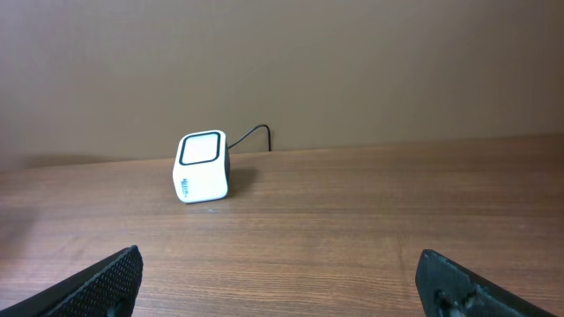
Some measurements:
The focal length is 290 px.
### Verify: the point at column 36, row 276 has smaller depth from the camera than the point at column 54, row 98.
Yes.

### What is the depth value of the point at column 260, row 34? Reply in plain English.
The camera's distance to the point at column 260, row 34 comes out to 0.535 m.

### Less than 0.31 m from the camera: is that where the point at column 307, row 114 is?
No.

